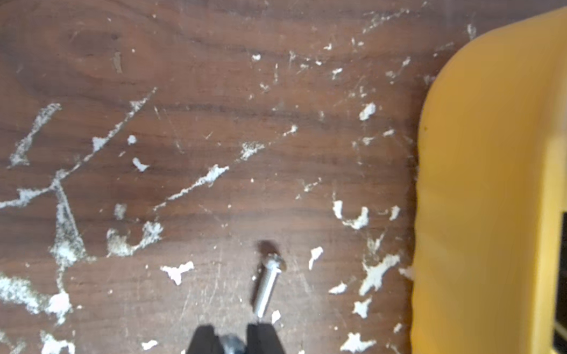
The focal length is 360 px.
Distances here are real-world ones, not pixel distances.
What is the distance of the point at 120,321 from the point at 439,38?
16.7 centimetres

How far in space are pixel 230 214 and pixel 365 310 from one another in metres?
0.07

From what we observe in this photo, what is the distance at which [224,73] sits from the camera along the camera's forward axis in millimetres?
132

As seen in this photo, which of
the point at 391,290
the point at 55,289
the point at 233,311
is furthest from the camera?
the point at 391,290

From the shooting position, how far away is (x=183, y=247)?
13.9 centimetres

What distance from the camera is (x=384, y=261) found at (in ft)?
0.56

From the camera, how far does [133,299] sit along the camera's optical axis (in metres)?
0.14

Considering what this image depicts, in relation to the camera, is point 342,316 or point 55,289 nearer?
point 55,289

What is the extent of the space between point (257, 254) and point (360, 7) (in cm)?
10.1

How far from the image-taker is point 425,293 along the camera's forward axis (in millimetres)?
158

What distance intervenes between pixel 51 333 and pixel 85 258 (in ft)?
0.10

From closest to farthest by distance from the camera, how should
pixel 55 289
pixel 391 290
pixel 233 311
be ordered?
pixel 55 289, pixel 233 311, pixel 391 290

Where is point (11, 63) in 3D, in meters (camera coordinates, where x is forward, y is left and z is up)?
(0.107, 0.092, 0.036)

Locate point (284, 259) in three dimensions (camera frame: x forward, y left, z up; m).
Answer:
(0.154, 0.001, -0.031)

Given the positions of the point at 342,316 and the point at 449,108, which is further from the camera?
the point at 342,316

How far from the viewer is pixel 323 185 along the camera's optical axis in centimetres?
15.3

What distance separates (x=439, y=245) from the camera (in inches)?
5.70

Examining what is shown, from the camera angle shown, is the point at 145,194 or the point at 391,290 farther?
the point at 391,290

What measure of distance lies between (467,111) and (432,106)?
21 millimetres

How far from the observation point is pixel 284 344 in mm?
161

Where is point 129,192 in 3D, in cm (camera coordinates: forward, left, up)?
(12.9, 5.7, -0.5)

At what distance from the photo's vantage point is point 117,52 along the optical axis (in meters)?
0.12

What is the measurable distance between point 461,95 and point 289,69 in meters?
0.06
